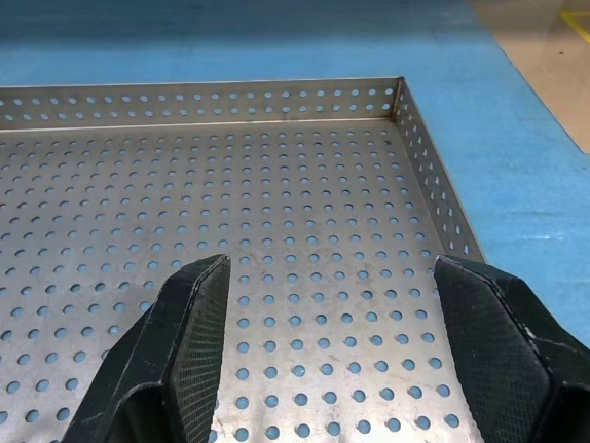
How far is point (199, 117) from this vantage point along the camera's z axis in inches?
13.73

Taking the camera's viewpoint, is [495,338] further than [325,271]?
No

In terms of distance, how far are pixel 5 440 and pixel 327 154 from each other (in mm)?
271

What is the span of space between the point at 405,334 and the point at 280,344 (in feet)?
0.233

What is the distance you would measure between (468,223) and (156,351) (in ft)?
0.696

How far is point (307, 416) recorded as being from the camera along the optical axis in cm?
19.5

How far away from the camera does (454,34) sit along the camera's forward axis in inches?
18.29

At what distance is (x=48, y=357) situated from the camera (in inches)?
8.31

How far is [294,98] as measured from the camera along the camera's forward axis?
1.143ft

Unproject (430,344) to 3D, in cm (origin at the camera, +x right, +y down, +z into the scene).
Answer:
(7.5, 6.9, 22.2)

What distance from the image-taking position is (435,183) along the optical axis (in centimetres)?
28.1

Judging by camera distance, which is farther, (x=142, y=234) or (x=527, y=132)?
(x=527, y=132)

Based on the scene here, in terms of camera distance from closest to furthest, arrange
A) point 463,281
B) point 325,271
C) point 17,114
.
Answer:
point 463,281
point 325,271
point 17,114

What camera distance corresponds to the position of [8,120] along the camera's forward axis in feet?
1.102

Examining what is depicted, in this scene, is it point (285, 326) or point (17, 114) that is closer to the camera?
point (285, 326)

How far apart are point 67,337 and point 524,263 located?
0.274 meters

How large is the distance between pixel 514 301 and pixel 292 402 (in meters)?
0.154

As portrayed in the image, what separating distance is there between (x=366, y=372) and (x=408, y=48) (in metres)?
0.359

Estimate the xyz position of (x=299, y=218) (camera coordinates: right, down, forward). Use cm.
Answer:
(0.3, -0.2, 28.1)

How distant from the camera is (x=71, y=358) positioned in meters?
0.210

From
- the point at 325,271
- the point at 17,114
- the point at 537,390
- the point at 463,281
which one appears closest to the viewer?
the point at 537,390

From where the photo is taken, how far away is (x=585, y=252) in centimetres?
25.2

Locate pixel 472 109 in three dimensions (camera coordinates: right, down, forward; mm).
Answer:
(158, -100, 362)
